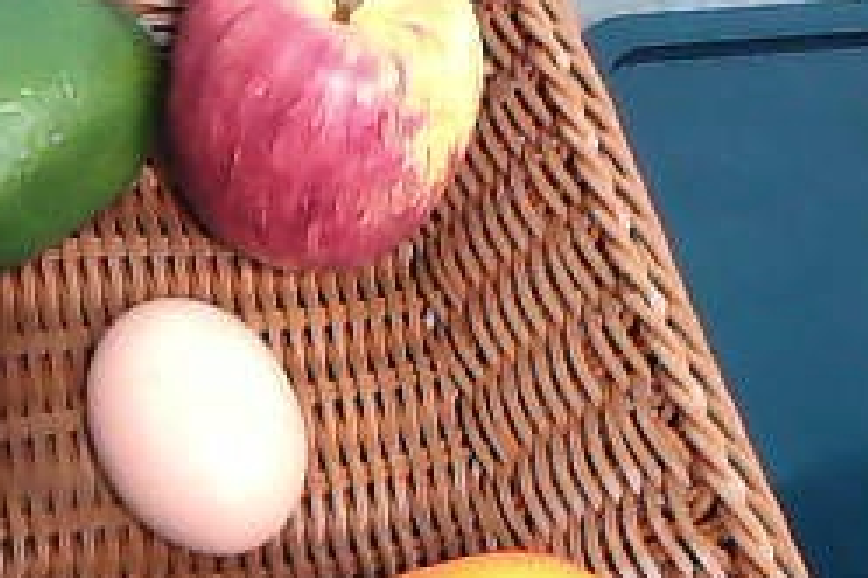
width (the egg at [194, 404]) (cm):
4
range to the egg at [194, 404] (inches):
13
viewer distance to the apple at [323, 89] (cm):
33
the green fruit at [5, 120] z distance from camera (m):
0.34
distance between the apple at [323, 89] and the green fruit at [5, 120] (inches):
3
